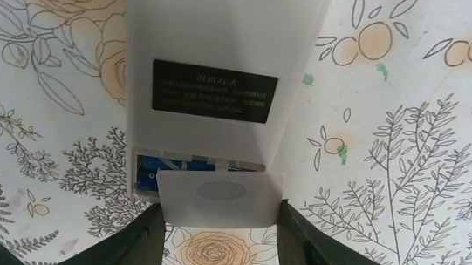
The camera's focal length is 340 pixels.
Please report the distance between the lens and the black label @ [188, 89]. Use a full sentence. In camera coordinates, the black label @ [188, 89] has a depth of 10.4 centimeters.
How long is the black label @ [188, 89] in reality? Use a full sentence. The overall length of the black label @ [188, 89] works out to 3.7 centimeters.
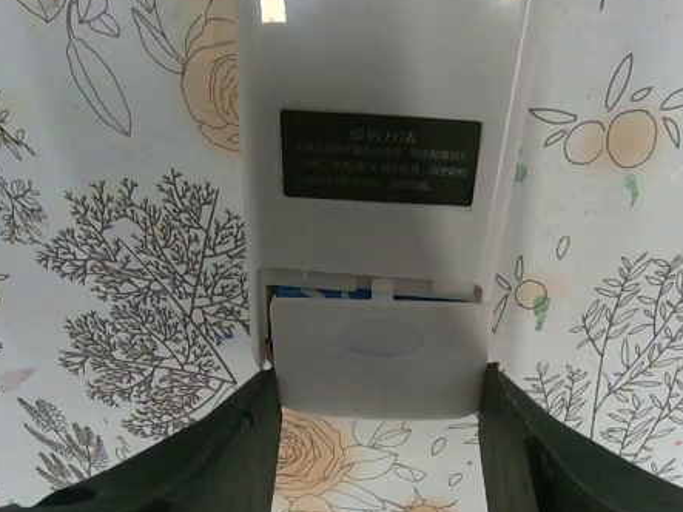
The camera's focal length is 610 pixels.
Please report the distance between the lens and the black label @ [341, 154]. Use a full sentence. In camera coordinates, the black label @ [341, 154] has a depth of 11.3 centimeters.
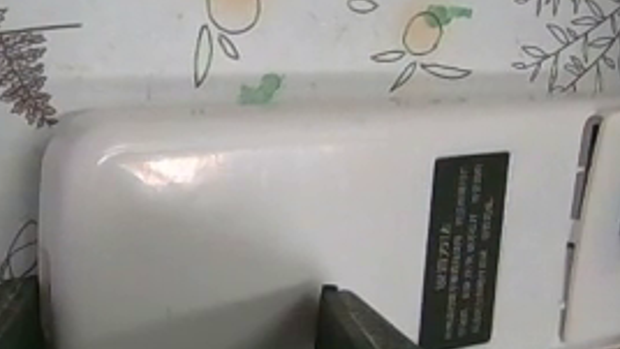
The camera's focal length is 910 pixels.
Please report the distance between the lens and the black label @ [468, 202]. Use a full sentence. In camera coordinates, the black label @ [468, 202] has a depth of 16.0 centimeters.
